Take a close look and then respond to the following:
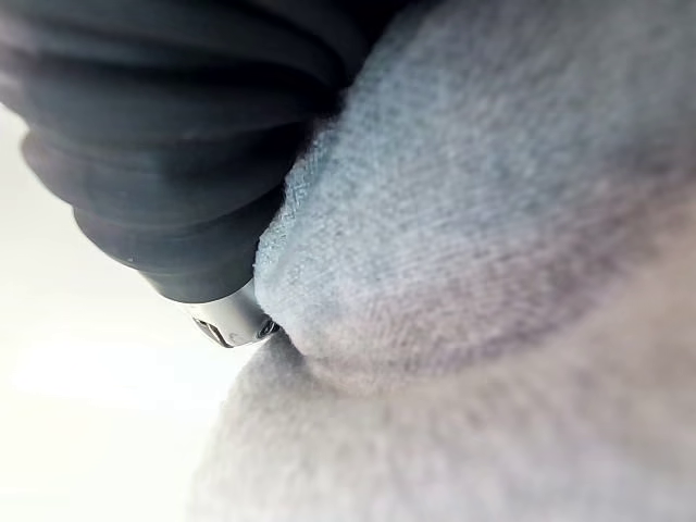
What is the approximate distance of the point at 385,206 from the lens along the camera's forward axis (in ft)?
0.149

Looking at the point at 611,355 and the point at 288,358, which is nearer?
the point at 611,355

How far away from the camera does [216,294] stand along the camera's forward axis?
7.2 cm

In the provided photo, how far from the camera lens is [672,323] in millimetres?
30

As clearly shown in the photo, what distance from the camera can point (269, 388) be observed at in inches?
2.47

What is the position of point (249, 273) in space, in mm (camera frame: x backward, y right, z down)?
(-71, -19, 0)

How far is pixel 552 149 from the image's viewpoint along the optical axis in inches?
1.38

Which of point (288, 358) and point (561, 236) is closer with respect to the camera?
point (561, 236)

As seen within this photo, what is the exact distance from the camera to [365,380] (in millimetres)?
51

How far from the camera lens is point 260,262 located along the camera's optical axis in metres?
0.068

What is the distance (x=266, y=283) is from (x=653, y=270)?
0.057m

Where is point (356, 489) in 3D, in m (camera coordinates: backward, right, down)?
(-0.041, 0.002, 0.027)

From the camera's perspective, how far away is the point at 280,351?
6.9 centimetres

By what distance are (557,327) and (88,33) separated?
0.056 m

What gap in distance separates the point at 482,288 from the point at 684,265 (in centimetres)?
1.8

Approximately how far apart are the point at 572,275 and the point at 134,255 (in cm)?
6.5

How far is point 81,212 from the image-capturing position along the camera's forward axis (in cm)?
5.3

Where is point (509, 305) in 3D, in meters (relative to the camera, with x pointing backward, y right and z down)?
(-0.039, 0.020, 0.004)

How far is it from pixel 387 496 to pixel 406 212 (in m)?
0.035
